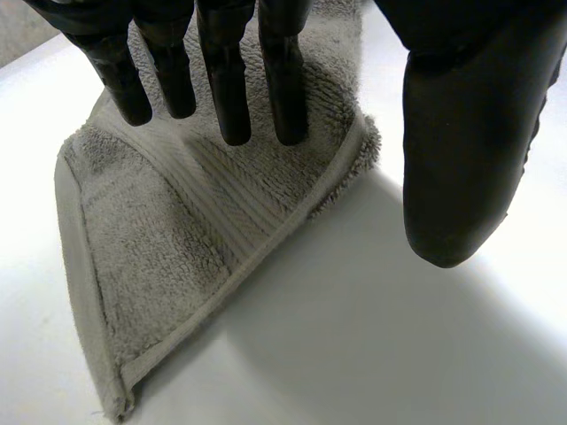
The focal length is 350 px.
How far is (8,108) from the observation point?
1.373ft

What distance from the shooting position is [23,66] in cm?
55.5

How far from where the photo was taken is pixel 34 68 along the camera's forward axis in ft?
1.605

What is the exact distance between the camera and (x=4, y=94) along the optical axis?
0.453 m
